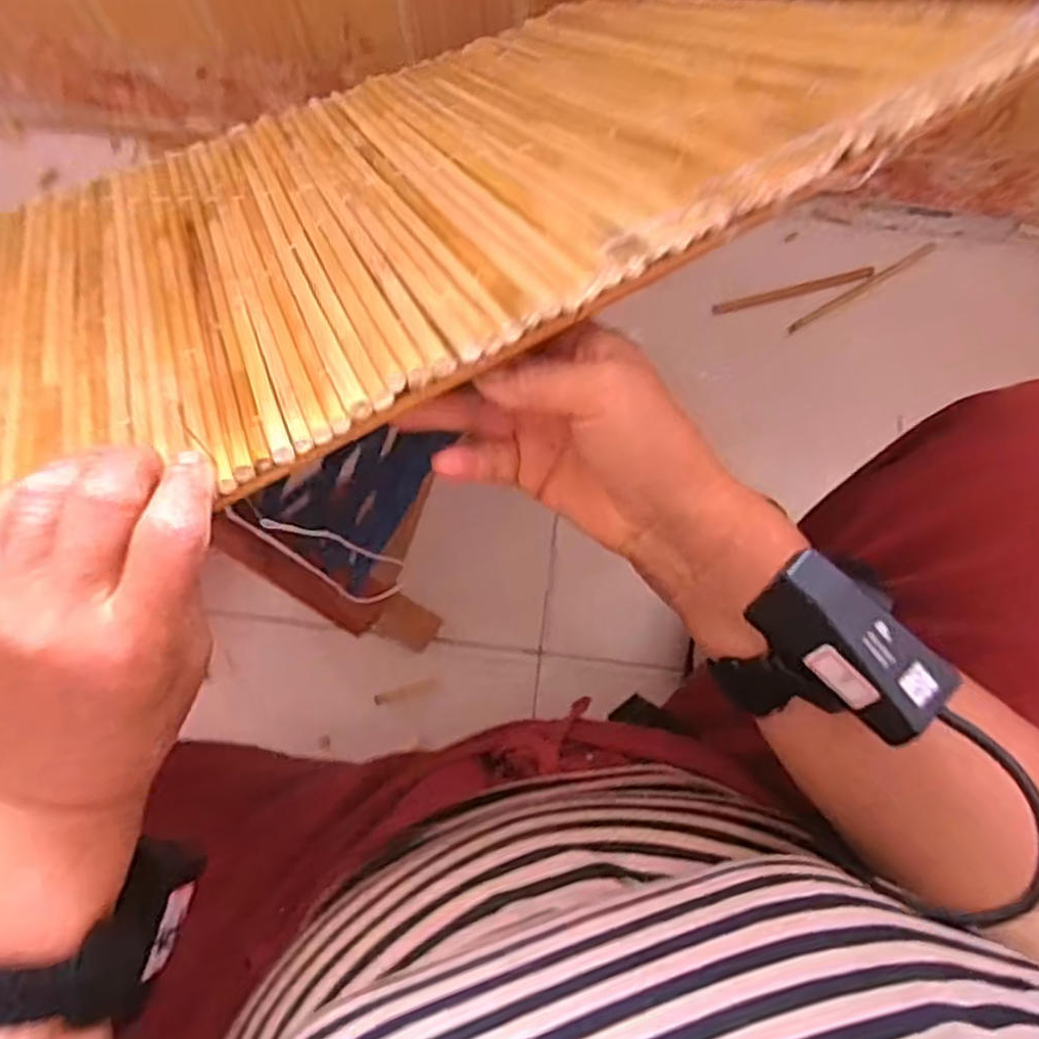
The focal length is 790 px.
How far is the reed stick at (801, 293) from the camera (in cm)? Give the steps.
Opposite edges: (711, 312), (874, 271)
Actual span ≈ 18.0 cm
Apparent span = √((874 - 711)² + (312 - 271)²) = 168 px
Distance from the camera = focal length × actual span / apparent span = 790 × 18.0 / 168 = 84.6 cm
